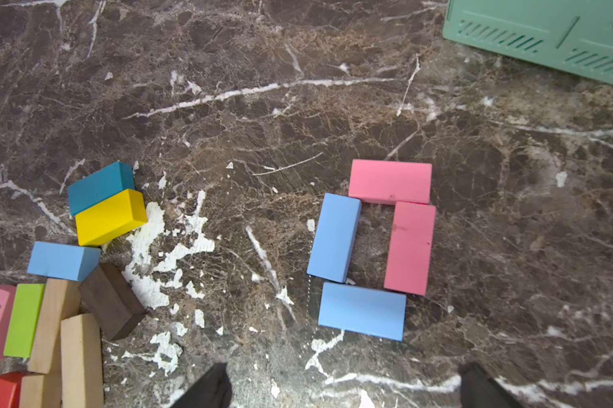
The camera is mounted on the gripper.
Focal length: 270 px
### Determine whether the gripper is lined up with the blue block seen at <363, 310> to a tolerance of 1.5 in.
No.

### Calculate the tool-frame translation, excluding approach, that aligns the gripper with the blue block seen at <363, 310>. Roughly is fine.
Right 1 in; down 2 in.

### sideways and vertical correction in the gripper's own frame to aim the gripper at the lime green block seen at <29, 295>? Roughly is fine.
Left 11 in; down 3 in.

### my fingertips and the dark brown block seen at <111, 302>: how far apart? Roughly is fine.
9 in.

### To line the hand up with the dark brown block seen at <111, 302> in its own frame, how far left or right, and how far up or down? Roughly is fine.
Left 8 in; down 3 in.

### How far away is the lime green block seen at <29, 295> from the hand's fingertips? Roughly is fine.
13 in.

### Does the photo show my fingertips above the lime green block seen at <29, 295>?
No.

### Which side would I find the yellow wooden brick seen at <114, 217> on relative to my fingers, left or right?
Left.

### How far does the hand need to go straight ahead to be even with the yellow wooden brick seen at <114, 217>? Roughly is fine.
6 in.

